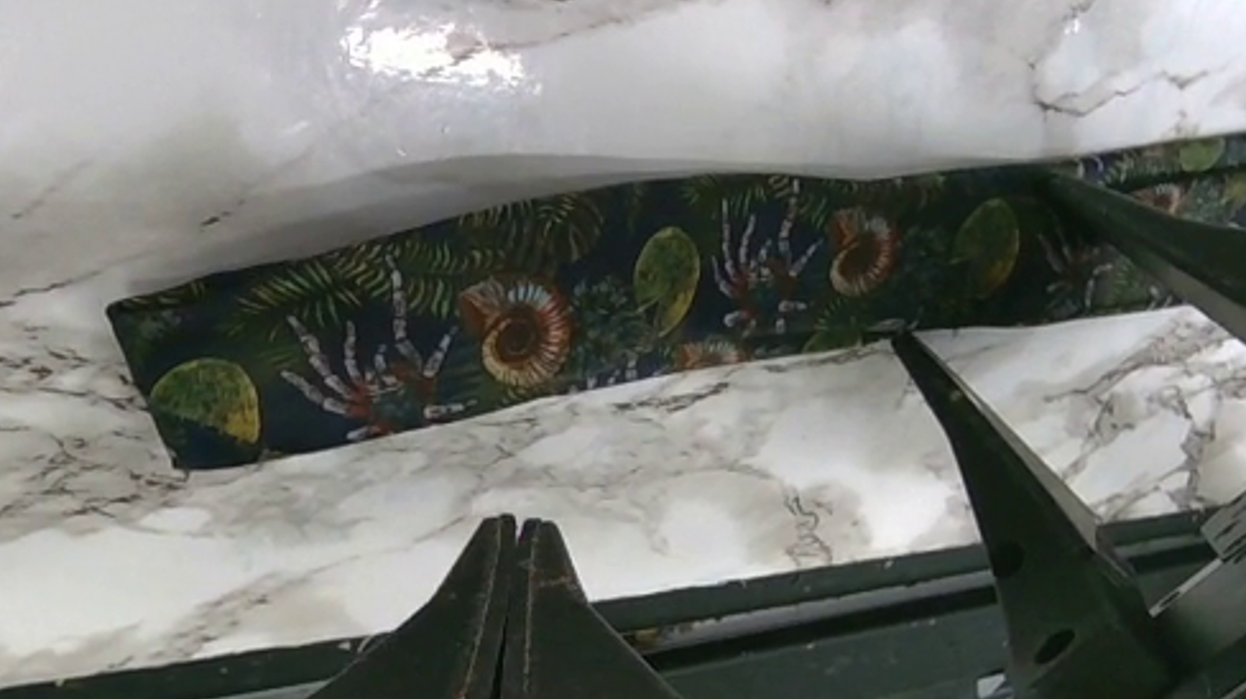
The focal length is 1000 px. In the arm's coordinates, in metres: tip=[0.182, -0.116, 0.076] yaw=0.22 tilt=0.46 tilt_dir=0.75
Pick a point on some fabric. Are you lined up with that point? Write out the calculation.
Fabric: pixel (471, 315)
Going straight down, the gripper lands at: (413, 356)
Offset right in the picture ≈ 0.012 m
Offset up in the picture ≈ 0.005 m
Picture right, in the arm's axes = (cos(yaw), sin(yaw)) = (cos(0.22), sin(0.22)) = (0.976, 0.218)
Picture up, in the arm's axes = (-sin(yaw), cos(yaw)) = (-0.218, 0.976)
Move = offset right × picture right + offset up × picture up = 0.012 × (0.976, 0.218) + 0.005 × (-0.218, 0.976) = (0.011, 0.007) m
Goal = tip + move = (0.182, -0.116) + (0.011, 0.007) = (0.193, -0.109) m
Length of the move = √(0.011² + 0.007²) = 0.013 m
Lined up (within 0.02 m)? 0.013 < 0.02, so yes
